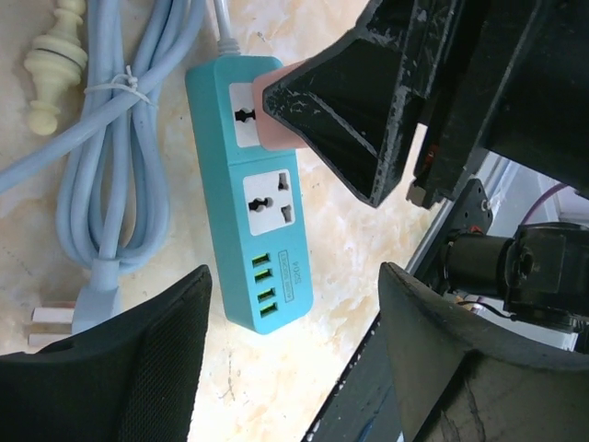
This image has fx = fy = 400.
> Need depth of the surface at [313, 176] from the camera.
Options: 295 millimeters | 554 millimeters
295 millimeters
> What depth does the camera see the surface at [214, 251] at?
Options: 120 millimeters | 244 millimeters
244 millimeters
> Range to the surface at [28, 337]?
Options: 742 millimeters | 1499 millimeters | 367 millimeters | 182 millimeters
182 millimeters
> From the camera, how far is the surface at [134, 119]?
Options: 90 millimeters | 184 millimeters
184 millimeters
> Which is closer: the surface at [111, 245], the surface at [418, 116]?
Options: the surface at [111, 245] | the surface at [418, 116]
the surface at [418, 116]
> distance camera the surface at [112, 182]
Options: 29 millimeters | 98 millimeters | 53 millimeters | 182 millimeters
182 millimeters
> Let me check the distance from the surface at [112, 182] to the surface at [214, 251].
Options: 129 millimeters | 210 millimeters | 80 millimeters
80 millimeters
